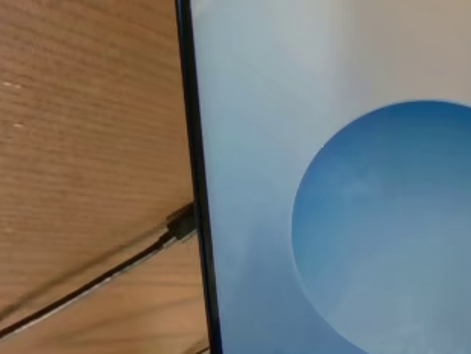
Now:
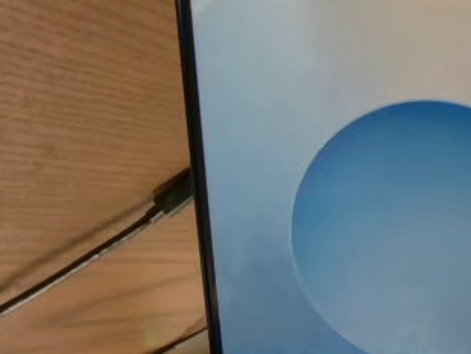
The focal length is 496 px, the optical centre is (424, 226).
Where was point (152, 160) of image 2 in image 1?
[169, 189]
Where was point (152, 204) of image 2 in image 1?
[165, 230]
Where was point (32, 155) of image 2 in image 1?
[59, 184]
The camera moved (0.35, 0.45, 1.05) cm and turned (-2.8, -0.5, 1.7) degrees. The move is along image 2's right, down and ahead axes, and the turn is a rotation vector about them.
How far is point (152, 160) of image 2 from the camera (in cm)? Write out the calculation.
Same point in image 1: (169, 189)
Lens distortion: small
With the camera's turn undone = (169, 189) rotated by (2.8, 0.5, -1.7) degrees = (172, 172)
Shift in x = 172 − 152 = 20 px
Pixels from centre = 172 − 424 = -252 px
Depth = (focal length × move right − pixels from centre × move ahead) / shift = (496 × 0.35 − (-252) × 1.05) / 20 = (173.6 − (-264.6)) / 20 = 438.2 / 20 = 21.9 cm
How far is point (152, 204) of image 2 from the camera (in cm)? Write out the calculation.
Same point in image 1: (165, 230)
Lens distortion: small
With the camera's turn undone = (165, 230) rotated by (2.8, 0.5, -1.7) degrees = (170, 213)
Shift in x = 170 − 152 = 18 px
Pixels from centre = 170 − 424 = -254 px
Depth = (focal length × move right − pixels from centre × move ahead) / shift = (496 × 0.35 − (-254) × 1.05) / 18 = (173.6 − (-266.7)) / 18 = 440.3 / 18 = 24.5 cm
